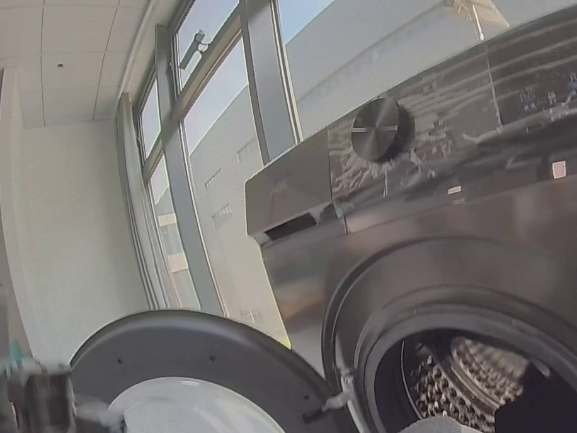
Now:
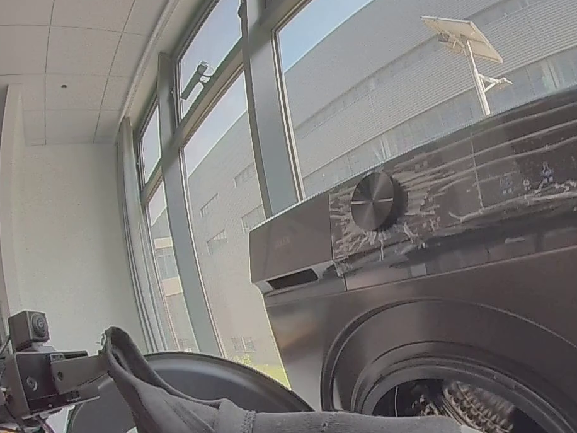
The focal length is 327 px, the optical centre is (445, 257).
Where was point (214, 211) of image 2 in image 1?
[216, 182]
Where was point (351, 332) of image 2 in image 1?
[353, 281]
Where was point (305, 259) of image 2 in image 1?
[302, 202]
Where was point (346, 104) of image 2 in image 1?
[348, 65]
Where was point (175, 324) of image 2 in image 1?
[182, 300]
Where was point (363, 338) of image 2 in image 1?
[366, 286]
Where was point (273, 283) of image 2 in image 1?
[270, 233]
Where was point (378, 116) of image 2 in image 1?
[382, 76]
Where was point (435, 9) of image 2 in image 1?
out of view
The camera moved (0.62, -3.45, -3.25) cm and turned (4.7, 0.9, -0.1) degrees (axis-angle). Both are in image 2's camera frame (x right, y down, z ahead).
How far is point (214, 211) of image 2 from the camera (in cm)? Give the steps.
In image 1: (216, 182)
Lens distortion: too large to triangulate
Depth by eye ≈ 187.0 cm
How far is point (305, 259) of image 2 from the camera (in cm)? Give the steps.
In image 1: (302, 202)
Lens distortion: too large to triangulate
Depth by eye ≈ 38.0 cm
